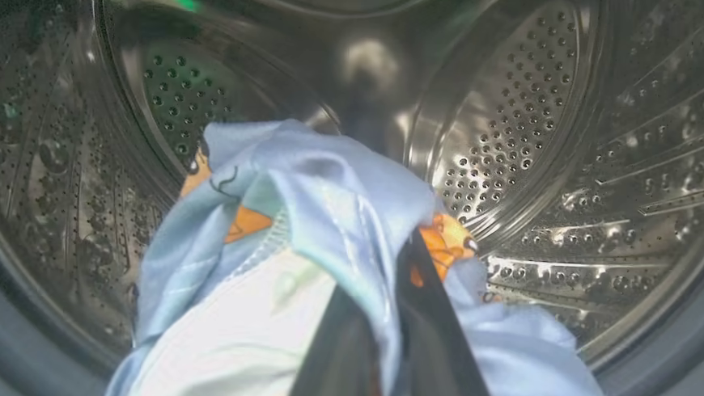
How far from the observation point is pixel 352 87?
0.391 metres

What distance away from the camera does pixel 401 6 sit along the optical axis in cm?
36.0

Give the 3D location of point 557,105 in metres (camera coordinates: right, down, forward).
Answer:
(0.220, -0.099, 0.401)

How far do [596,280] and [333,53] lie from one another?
0.321 meters

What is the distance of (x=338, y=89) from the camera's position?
393 millimetres

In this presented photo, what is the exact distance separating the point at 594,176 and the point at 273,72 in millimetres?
338

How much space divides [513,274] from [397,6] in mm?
297

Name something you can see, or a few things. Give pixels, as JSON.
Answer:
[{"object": "washing machine", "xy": [609, 125]}, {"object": "clothes", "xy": [303, 205]}]

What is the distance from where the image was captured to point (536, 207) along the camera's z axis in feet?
1.407

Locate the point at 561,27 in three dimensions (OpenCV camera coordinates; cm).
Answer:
(20.6, -16.7, 36.4)

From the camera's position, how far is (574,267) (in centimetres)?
35.9

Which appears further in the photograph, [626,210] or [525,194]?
[525,194]

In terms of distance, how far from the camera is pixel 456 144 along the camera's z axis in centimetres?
41.8

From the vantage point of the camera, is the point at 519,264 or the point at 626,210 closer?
the point at 626,210

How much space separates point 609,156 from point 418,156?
0.628 feet

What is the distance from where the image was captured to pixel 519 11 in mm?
361

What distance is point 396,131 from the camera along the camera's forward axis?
15.92 inches
